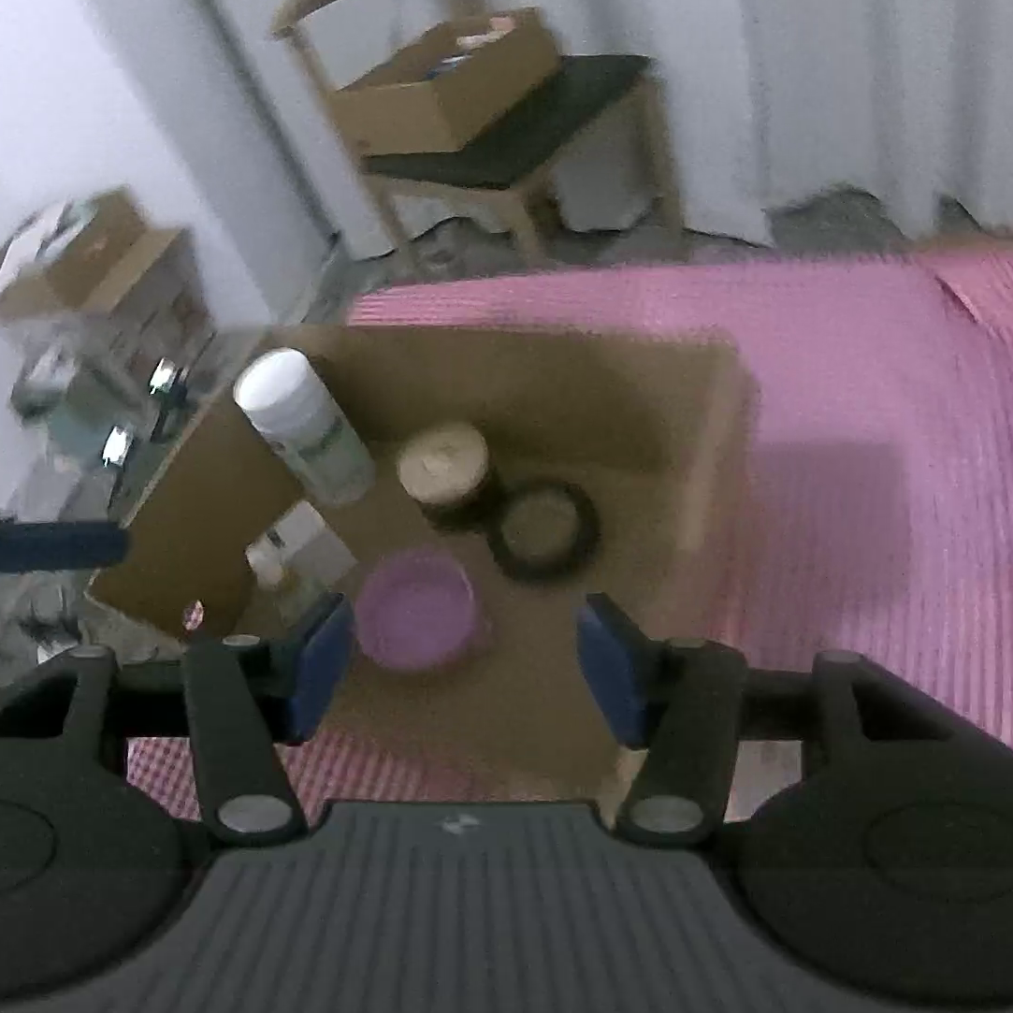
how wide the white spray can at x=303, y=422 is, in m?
0.051 m
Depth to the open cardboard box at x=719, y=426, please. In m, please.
0.295 m
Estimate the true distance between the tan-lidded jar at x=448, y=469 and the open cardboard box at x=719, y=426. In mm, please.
179 mm
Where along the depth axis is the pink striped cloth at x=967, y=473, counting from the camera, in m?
0.342 m
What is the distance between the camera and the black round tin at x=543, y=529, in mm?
426 mm
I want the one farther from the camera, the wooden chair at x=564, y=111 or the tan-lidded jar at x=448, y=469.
the wooden chair
